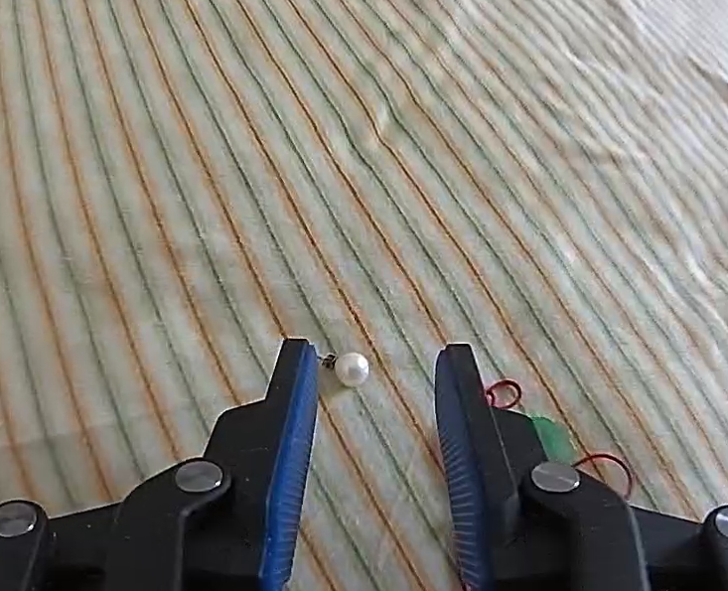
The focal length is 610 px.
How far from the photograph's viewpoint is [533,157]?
0.645 ft

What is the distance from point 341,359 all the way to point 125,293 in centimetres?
5.9

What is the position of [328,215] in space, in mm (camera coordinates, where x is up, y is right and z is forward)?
(23, -10, 174)

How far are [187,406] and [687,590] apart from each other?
0.378ft

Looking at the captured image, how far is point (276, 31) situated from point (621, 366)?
0.16m

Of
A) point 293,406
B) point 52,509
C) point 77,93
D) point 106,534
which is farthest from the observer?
point 77,93

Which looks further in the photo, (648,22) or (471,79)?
(648,22)

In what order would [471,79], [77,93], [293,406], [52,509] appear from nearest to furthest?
[293,406] < [52,509] < [77,93] < [471,79]

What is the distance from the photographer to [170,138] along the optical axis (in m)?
0.18

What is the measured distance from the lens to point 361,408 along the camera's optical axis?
0.15 m

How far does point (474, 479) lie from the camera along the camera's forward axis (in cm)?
8.4

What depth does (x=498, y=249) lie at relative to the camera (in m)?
0.18

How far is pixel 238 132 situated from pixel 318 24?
2.41 inches

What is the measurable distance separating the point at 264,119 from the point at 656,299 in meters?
0.14

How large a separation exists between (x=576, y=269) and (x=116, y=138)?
0.15m

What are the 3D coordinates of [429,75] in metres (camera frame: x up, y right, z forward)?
(0.077, 0.023, 0.205)

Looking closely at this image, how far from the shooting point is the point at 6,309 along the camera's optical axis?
144 mm

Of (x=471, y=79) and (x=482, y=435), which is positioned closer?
(x=482, y=435)

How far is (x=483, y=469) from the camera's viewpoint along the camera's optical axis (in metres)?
0.09

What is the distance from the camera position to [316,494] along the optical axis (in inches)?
5.52

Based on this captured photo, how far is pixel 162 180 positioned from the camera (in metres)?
0.17

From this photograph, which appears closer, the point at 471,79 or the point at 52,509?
the point at 52,509

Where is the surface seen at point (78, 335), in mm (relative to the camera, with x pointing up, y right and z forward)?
(-12, -73, 146)
